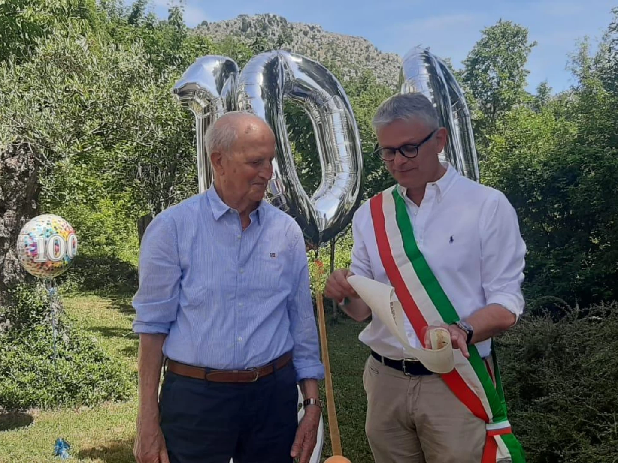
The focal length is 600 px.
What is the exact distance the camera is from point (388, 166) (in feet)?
6.17

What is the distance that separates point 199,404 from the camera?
1.81 metres

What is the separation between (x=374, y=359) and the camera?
6.60 ft

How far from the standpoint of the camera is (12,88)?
625 cm

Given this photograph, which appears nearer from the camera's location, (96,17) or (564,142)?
(564,142)

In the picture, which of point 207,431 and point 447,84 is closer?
point 207,431

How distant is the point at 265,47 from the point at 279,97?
1796cm

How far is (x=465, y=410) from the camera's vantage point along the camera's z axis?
71.1 inches

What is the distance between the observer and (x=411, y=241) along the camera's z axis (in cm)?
184

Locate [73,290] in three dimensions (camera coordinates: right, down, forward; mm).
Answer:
(-5450, 1355, 14059)

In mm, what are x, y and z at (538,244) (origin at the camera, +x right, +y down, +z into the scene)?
(2740, 151, 7123)

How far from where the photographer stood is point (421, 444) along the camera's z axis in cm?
191

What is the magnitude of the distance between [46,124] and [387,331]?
202 inches

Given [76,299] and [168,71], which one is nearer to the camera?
[168,71]

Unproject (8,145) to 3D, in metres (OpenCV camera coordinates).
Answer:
(-2.94, -0.84, 5.97)

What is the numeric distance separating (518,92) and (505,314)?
2152 cm

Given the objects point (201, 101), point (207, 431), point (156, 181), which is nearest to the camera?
point (207, 431)

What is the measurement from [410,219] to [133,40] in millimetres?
14304

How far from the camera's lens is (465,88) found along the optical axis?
67.9 feet

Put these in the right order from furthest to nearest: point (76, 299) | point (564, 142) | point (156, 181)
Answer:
point (76, 299) → point (156, 181) → point (564, 142)

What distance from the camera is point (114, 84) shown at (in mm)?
6404

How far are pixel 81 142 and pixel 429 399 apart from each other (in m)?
5.41

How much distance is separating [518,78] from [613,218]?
17.5 meters
